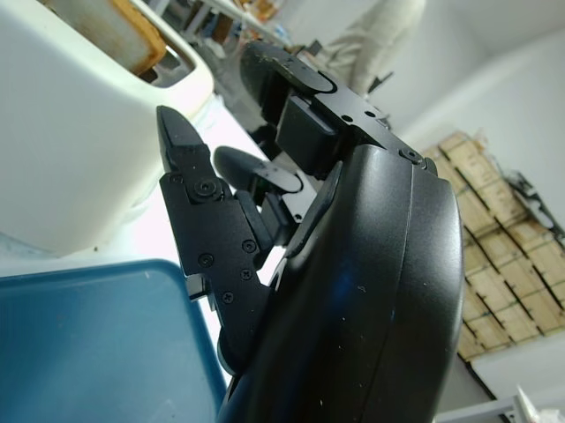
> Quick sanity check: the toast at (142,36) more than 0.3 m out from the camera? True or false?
false
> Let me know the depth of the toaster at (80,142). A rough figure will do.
0.14 m
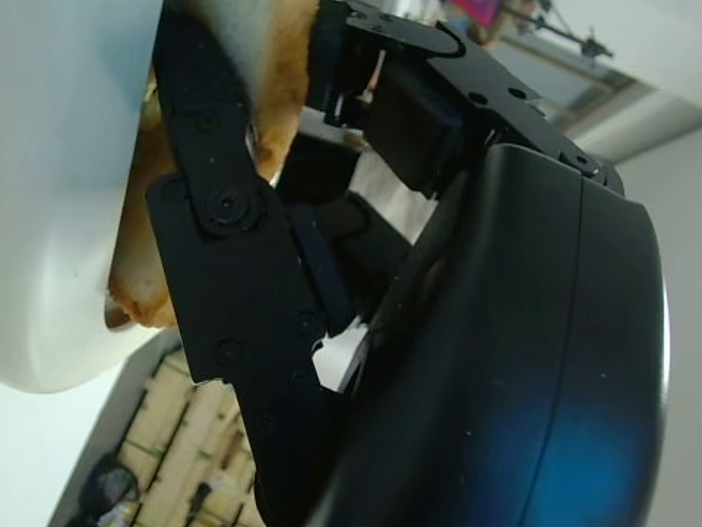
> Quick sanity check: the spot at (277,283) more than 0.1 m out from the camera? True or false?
false
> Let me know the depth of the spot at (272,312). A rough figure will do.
0.07 m
